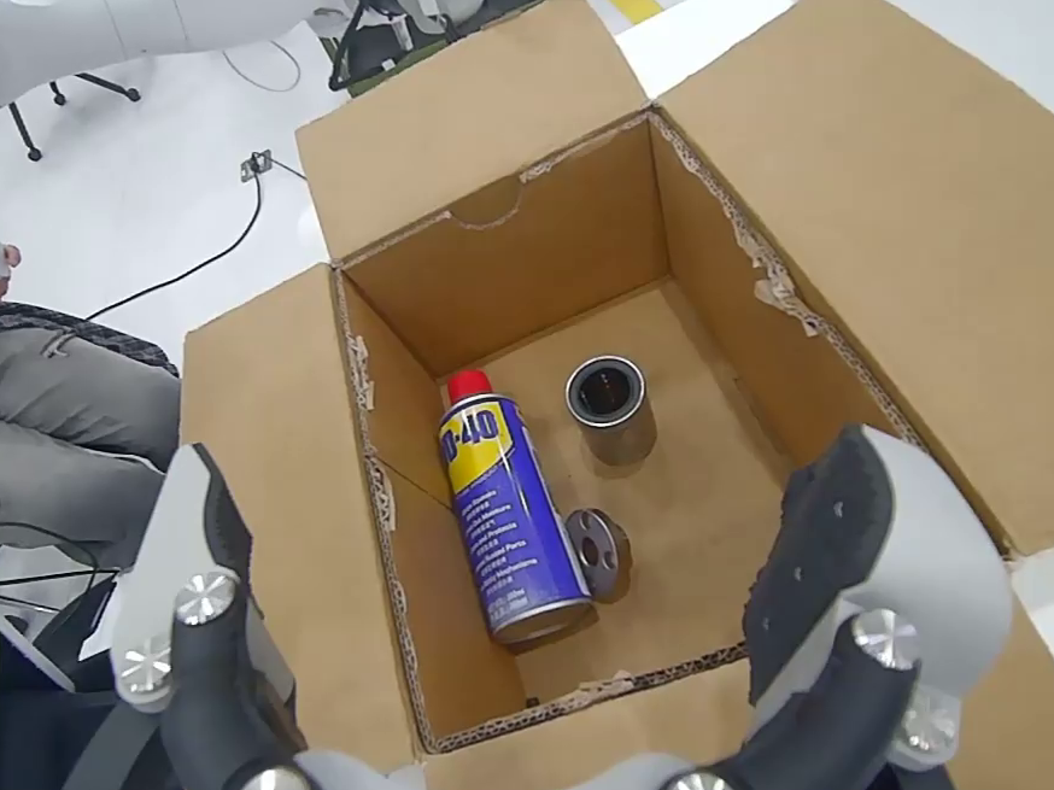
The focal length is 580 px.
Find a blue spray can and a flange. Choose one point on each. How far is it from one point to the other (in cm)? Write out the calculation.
Blue spray can: at (502, 511), depth ≈ 36.3 cm
Flange: at (605, 551), depth ≈ 36.2 cm
Difference across the image ≈ 7.0 cm
Depth difference = 36.3 - 36.2 = 0.1 cm
Distance = √(difference across the image² + depth difference²) = √(7.0² + 0.1²) = 7.0 cm
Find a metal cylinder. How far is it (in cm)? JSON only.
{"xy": [610, 408], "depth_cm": 39.6}
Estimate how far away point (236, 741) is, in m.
0.07
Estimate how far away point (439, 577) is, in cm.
32.6
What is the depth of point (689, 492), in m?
0.40
